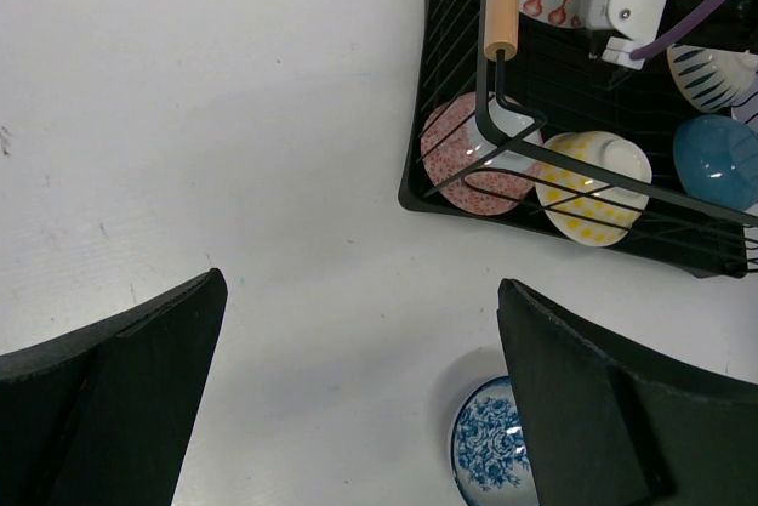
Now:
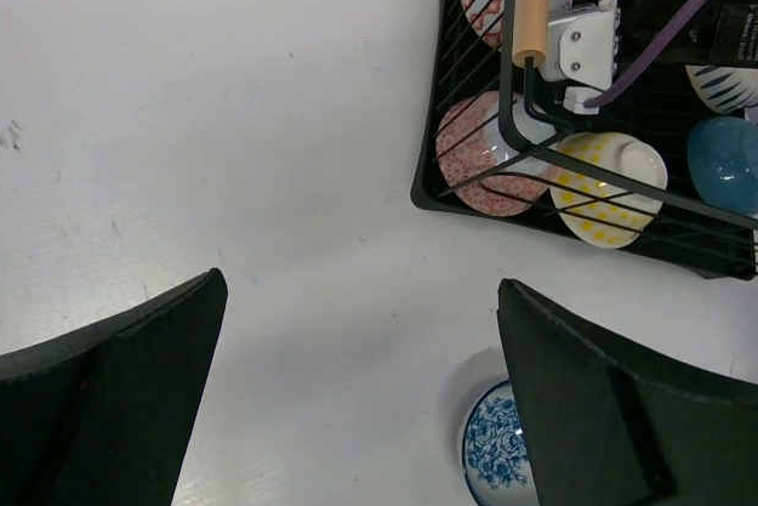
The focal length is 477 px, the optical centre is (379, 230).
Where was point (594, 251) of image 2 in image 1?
[584, 251]
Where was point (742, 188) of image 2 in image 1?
[730, 185]
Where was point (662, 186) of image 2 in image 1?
[647, 180]
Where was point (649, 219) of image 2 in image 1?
[636, 214]
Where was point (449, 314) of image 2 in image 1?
[438, 315]
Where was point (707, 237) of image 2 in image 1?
[697, 235]
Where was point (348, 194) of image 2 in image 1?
[335, 197]
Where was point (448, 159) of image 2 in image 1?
[432, 159]
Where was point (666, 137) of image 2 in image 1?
[652, 136]
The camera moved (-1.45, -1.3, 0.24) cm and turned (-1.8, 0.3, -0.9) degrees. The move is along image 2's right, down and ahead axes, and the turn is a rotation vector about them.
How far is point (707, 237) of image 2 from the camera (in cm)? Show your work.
In image 1: (697, 235)
Lens distortion: small
Without the rotation = (697, 235) rotated by (1.8, -0.3, 0.9) degrees = (693, 225)
Disparity in x = 693 - 707 = -14 px
Pixels from centre = 693 - 379 = 314 px
Depth = (focal length * move right - pixels from centre * move ahead) / disparity = (477 * (-1.45) - 314 * 0.24) / (-14) = (-691.65 - 75.36) / (-14) = -767.01 / (-14) = 54.8 cm
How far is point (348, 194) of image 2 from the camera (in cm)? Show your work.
In image 1: (335, 197)
Lens distortion: small
Without the rotation = (335, 197) rotated by (1.8, -0.3, 0.9) degrees = (333, 181)
Disparity in x = 333 - 348 = -15 px
Pixels from centre = 333 - 379 = -46 px
Depth = (focal length * move right - pixels from centre * move ahead) / disparity = (477 * (-1.45) - (-46) * 0.24) / (-15) = (-691.65 - (-11.04)) / (-15) = -680.61 / (-15) = 45.4 cm
